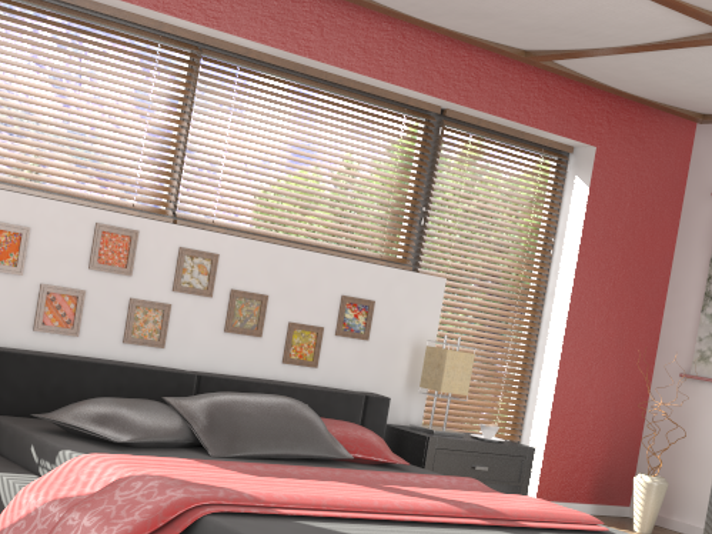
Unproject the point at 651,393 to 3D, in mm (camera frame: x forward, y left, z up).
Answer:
(7634, -1793, -767)

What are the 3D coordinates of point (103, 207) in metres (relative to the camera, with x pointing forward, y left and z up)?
(5.72, 1.13, 0.26)

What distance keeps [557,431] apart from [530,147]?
162 centimetres

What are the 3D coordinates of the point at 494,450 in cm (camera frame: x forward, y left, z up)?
(622, -69, -91)

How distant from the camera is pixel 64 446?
4.44 meters

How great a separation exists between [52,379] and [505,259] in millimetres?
2986

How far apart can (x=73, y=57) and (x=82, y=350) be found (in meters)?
1.31

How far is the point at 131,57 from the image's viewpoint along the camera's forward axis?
5845mm

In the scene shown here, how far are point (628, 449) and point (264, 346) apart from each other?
274 centimetres

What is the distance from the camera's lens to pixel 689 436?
734cm

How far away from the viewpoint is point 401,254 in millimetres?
6710

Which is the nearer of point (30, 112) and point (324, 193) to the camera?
point (30, 112)

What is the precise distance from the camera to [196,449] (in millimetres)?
4971

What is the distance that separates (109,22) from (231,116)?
76cm

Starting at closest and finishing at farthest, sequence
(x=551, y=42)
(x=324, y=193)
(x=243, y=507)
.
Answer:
(x=243, y=507) → (x=551, y=42) → (x=324, y=193)

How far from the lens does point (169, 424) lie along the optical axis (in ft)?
15.9

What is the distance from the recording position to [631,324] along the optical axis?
7507mm

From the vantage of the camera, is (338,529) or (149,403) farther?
(149,403)

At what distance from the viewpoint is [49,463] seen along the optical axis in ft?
14.5

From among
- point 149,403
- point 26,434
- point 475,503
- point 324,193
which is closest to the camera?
point 475,503

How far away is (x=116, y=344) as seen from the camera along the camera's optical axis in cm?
551

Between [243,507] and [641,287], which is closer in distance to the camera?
[243,507]

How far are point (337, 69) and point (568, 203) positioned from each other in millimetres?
1813
